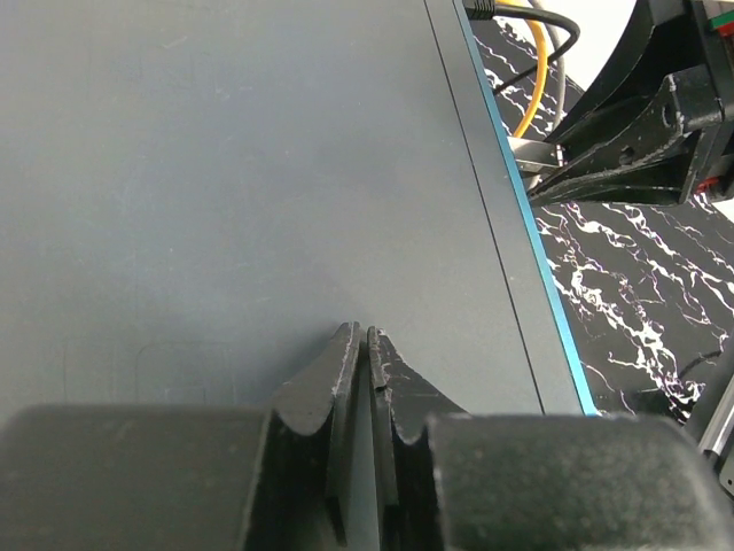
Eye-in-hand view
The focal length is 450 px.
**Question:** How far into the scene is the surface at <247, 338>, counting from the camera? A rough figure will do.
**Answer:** 15 cm.

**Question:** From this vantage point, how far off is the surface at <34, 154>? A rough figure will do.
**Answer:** 15 cm.

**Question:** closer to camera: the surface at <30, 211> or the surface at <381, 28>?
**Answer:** The surface at <30, 211>.

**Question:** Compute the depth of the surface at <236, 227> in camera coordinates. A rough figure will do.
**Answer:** 16 cm.

